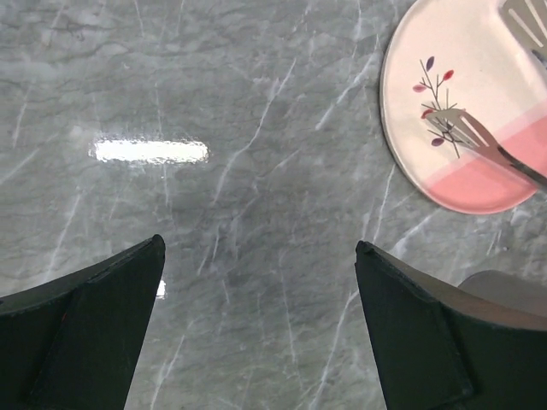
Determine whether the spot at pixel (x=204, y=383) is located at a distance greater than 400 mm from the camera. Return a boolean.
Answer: False
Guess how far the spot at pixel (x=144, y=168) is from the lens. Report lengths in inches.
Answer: About 9.6 in.
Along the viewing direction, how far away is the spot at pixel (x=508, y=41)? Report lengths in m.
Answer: 0.303 m from the camera.
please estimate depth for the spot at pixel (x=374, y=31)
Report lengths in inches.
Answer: Looks like 11.0 in.
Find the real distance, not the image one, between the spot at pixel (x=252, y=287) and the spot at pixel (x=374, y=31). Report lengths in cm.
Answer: The distance is about 23.7 cm.
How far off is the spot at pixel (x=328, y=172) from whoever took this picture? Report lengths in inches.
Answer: Somewhere near 11.0 in.
